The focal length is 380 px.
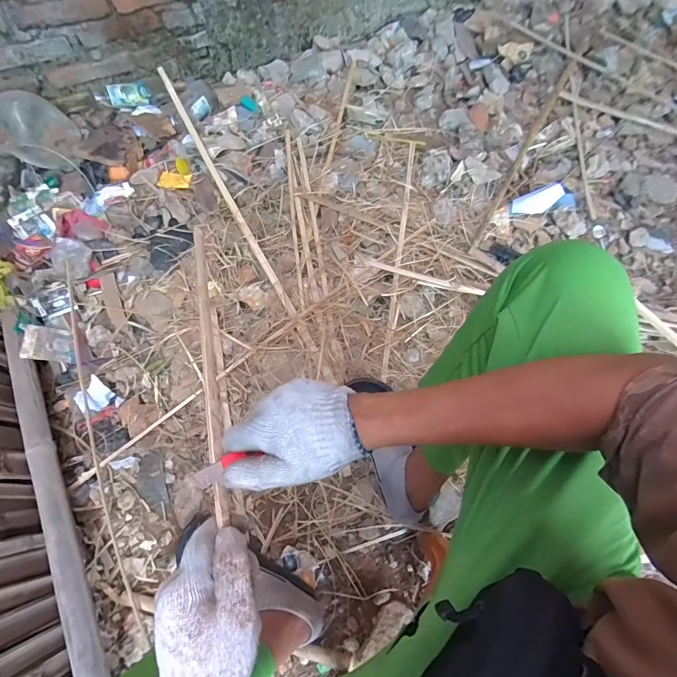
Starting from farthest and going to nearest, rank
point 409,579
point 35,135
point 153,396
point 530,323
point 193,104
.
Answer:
point 193,104 > point 35,135 > point 153,396 > point 409,579 > point 530,323

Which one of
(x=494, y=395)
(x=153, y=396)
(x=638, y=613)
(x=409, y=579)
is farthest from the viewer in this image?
(x=153, y=396)

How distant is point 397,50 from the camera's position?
4.044 ft

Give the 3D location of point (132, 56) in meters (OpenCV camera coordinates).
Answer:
(-0.547, -0.749, 1.023)

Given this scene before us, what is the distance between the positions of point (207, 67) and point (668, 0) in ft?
5.90

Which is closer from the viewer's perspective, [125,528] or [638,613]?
[638,613]

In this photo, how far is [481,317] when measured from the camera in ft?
1.65

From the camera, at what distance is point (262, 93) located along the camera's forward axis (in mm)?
1153

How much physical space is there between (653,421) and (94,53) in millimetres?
1365

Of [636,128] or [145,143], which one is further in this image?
[636,128]

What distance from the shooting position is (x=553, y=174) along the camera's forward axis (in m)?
1.08

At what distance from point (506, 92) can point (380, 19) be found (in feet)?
1.62

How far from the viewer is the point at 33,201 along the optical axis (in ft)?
3.01

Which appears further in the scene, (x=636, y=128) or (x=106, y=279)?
(x=636, y=128)

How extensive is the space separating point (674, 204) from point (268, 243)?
3.570 feet

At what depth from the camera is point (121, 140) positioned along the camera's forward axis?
1.00m

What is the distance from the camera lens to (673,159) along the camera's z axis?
1.12 metres

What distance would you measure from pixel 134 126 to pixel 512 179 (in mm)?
1026

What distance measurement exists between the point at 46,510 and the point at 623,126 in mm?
1699

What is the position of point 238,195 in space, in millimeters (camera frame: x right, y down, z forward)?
(-261, -374, 1005)

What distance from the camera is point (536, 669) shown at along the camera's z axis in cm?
21.6

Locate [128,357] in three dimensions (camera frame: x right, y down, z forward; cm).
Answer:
(-47.1, 4.3, 86.5)

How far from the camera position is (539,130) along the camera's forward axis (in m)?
1.11
